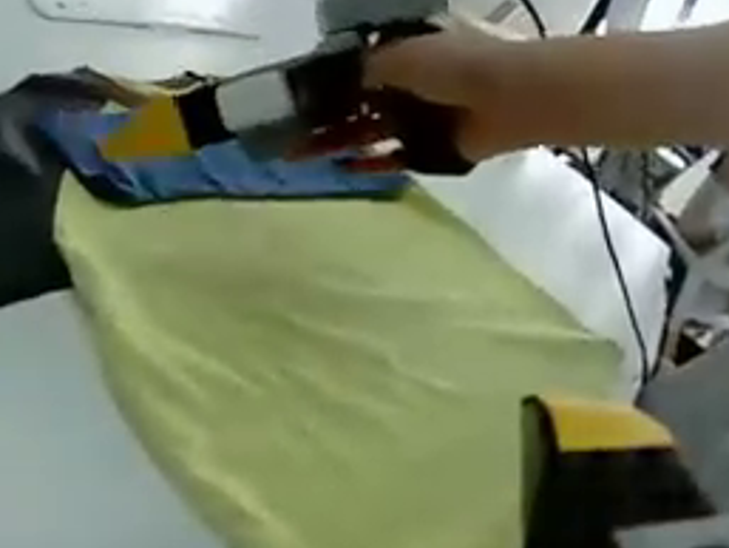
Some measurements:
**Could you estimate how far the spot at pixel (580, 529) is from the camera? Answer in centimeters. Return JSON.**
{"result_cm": 8.1}

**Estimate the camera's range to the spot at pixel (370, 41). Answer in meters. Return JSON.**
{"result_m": 0.273}

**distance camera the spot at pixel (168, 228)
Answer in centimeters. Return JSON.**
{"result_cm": 32.1}

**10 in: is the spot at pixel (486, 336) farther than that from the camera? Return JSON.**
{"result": true}

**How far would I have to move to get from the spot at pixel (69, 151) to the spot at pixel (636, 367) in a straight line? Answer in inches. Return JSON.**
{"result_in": 19.0}

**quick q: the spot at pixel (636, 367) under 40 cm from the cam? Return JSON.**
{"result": false}

